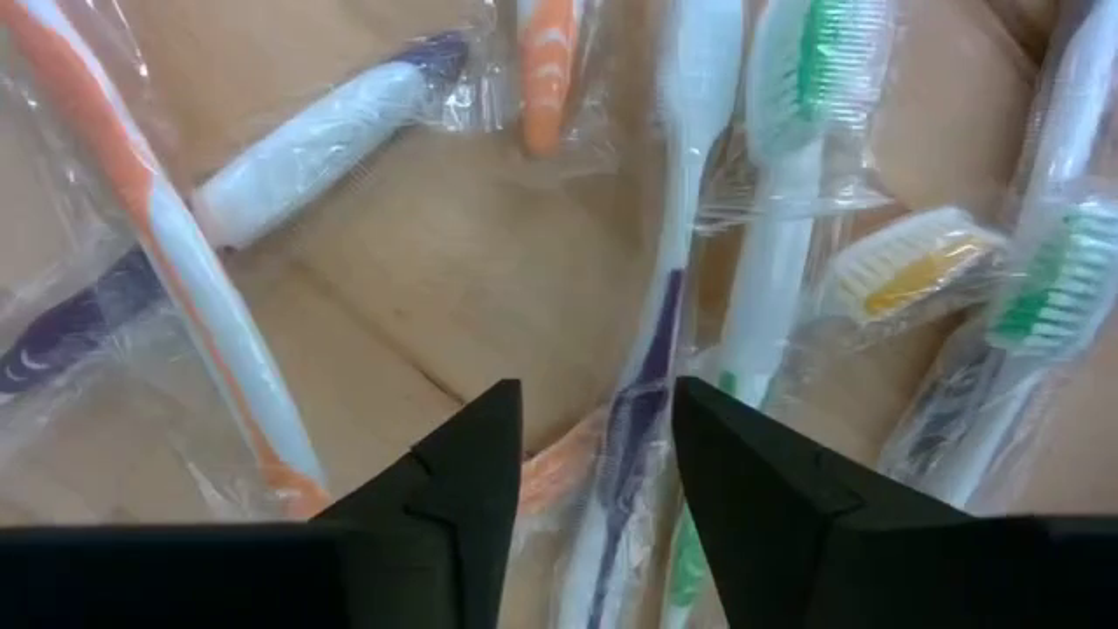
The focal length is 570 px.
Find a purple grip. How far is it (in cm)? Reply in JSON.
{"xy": [63, 334], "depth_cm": 12.0}
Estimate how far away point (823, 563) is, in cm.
5.9
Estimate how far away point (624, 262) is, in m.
0.12
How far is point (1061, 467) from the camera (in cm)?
12.5
